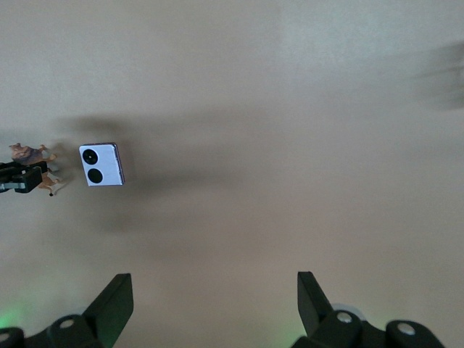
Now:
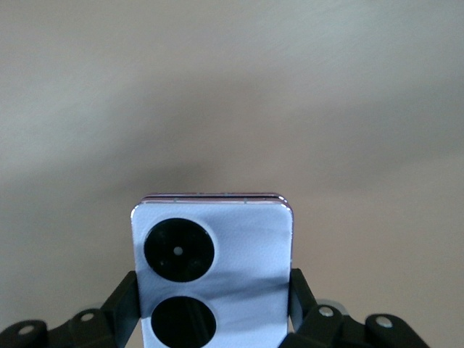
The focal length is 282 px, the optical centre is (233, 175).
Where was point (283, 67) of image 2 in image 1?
[232, 34]
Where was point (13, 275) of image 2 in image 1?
[48, 137]
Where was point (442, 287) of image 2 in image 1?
[310, 192]
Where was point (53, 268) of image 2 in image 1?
[75, 137]
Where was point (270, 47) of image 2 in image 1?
[226, 22]
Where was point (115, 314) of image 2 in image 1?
on the gripper
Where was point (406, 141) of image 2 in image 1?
[293, 90]
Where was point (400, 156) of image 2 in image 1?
[290, 98]
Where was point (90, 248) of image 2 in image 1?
[102, 126]
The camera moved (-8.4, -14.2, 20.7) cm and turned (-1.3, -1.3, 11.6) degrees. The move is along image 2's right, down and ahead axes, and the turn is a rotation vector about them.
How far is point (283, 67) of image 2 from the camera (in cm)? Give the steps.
Same point in image 1: (232, 34)
Lens distortion: small
Without the rotation = (232, 34) rotated by (1.3, 1.3, -11.6) degrees = (209, 29)
Shift in x = 209 − 283 = -74 px
Pixels from centre = 209 − 233 = -24 px
Depth = (focal length × move right − pixels from centre × move ahead) ÷ shift = (282 × (-8.4) − (-24) × 20.7) ÷ (-74) = (-2368.8 − (-496.8)) ÷ (-74) = -1872 ÷ (-74) = 25.3 cm
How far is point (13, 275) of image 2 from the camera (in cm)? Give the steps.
Same point in image 1: (48, 137)
Lens distortion: small
Without the rotation = (48, 137) rotated by (1.3, 1.3, -11.6) degrees = (52, 168)
Shift in y = 168 − 275 = -107 px
Pixels from centre = 168 − 175 = -7 px
Depth = (focal length × move down − pixels from centre × move ahead) ÷ shift = (282 × (-14.2) − (-7) × 20.7) ÷ (-107) = (-4004.4 − (-144.9)) ÷ (-107) = -3859.5 ÷ (-107) = 36.1 cm
